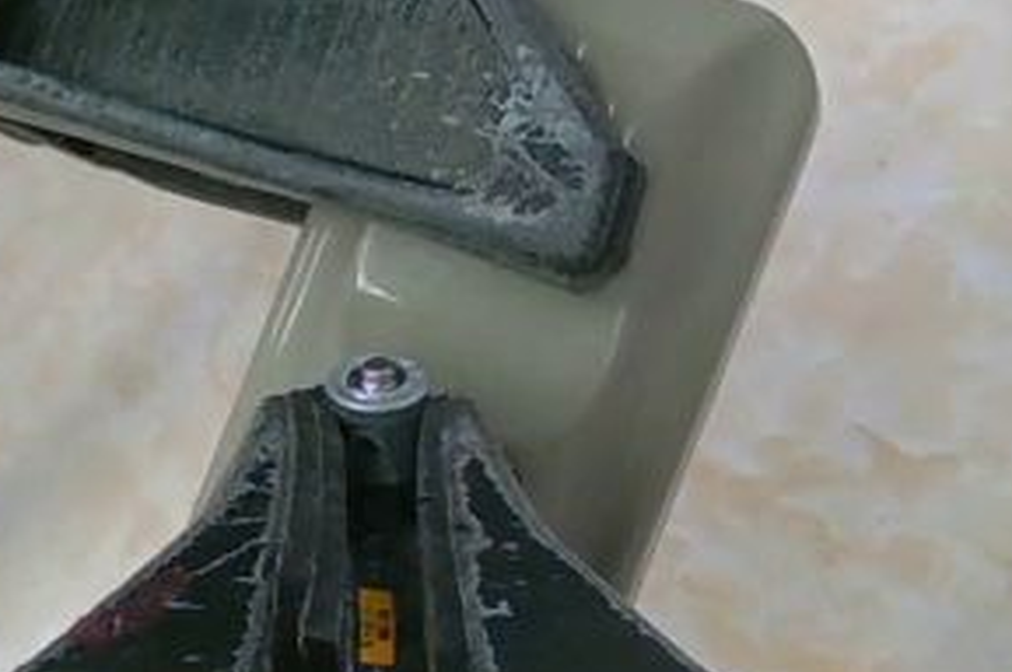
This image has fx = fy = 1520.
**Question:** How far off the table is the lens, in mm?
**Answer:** 367 mm

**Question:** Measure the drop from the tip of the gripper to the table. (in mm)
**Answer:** 243 mm

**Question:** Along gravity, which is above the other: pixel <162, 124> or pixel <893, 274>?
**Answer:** Pixel <162, 124>

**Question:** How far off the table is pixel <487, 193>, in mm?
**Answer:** 251 mm

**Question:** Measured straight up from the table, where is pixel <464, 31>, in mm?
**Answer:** 258 mm

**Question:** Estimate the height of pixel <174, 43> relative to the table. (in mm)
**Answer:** 263 mm

